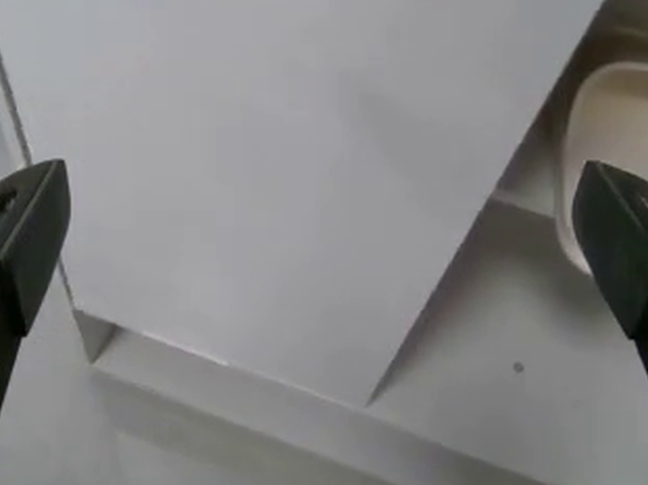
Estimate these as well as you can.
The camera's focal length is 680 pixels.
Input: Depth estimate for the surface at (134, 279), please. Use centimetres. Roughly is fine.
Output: 50cm.
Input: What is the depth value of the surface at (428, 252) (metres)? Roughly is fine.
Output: 0.38m.
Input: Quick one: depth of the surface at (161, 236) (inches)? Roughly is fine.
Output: 17in.
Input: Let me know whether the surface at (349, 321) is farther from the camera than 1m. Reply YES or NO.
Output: NO.
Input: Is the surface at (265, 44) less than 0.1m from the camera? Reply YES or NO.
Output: NO.
